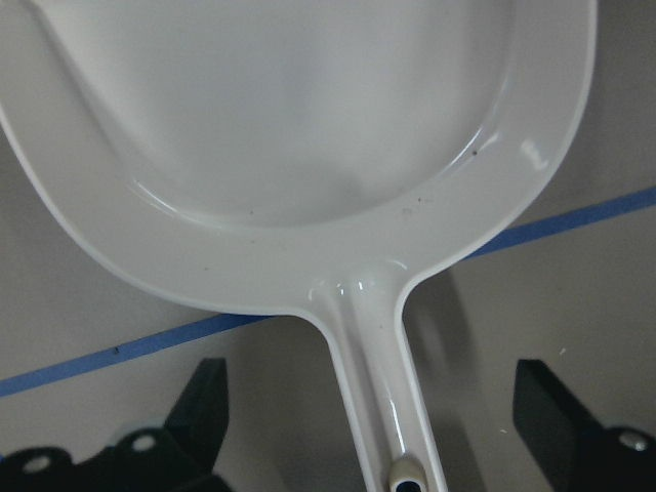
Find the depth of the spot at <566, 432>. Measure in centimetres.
10.5 centimetres
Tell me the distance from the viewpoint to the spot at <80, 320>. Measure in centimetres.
24.8 centimetres
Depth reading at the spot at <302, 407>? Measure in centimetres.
26.6 centimetres
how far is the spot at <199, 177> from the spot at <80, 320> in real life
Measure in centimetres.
10.1 centimetres
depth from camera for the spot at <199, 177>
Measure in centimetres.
23.0 centimetres
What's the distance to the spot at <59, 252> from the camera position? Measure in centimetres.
23.8 centimetres
